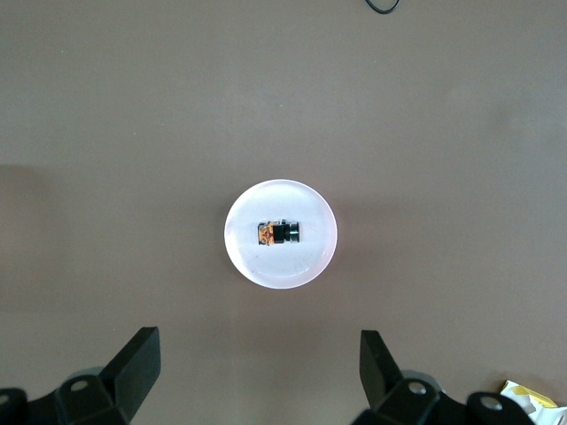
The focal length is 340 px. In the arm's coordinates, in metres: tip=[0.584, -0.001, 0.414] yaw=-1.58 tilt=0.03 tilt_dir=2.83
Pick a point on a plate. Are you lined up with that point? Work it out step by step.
Plate: at (278, 266)
Spot straight below the gripper: (279, 213)
Offset right in the picture ≈ -0.002 m
Offset up in the picture ≈ -0.091 m
Picture right, in the arm's axes = (cos(yaw), sin(yaw)) = (cos(-1.58), sin(-1.58)) = (-0.009, -1.000)
Picture up, in the arm's axes = (-sin(yaw), cos(yaw)) = (1.000, -0.009)
Move = offset right * picture right + offset up * picture up = -0.002 * (-0.009, -1.000) + (-0.091) * (1.000, -0.009) = (-0.091, 0.003) m
Target = tip + move = (0.584, -0.001) + (-0.091, 0.003) = (0.493, 0.002) m
Length of the move = sqrt((-0.091)^2 + 0.003^2) = 0.091 m
Lined up (within 0.02 m)? 0.091 >= 0.02, so no
